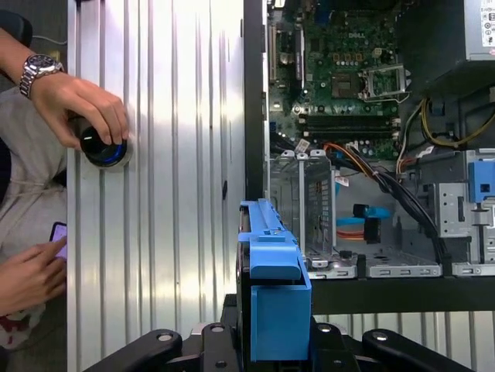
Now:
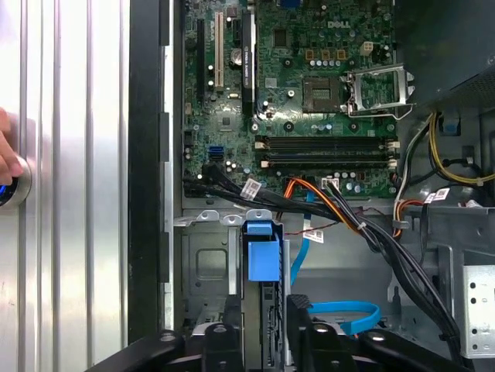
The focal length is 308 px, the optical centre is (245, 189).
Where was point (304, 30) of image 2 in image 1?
[332, 39]
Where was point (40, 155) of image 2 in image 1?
[139, 129]
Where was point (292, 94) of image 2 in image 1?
[324, 85]
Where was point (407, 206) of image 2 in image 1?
[406, 163]
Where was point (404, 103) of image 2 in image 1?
[403, 91]
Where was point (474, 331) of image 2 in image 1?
[445, 221]
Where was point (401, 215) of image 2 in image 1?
[401, 169]
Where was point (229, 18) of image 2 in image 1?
[278, 31]
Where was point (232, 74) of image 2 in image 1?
[280, 71]
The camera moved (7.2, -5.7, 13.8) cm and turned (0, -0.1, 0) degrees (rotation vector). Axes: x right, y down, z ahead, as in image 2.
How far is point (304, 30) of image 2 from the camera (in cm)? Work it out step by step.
Match in image 1: (332, 39)
Lens distortion: small
Without the rotation = (332, 39) rotated by (0, 0.1, 0) degrees = (333, 39)
Disparity in x = 333 - 304 = 29 px
Pixels from centre = 333 - 245 = 88 px
Depth = (focal length × move right - pixels from centre × move ahead) / disparity = (308 × 7.2 - 88 × 13.8) / 29 = (2217.6 - 1214.4) / 29 = 1003.2 / 29 = 34.6 cm
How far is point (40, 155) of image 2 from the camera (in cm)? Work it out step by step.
Match in image 1: (139, 129)
Lens distortion: small
Without the rotation = (139, 129) rotated by (0, 0.1, 0) degrees = (140, 129)
Disparity in x = 140 - 40 = 100 px
Pixels from centre = 140 - 245 = -105 px
Depth = (focal length × move right - pixels from centre × move ahead) / disparity = (308 × 7.2 - (-105) × 13.8) / 100 = (2217.6 - (-1449)) / 100 = 3666.6 / 100 = 36.7 cm
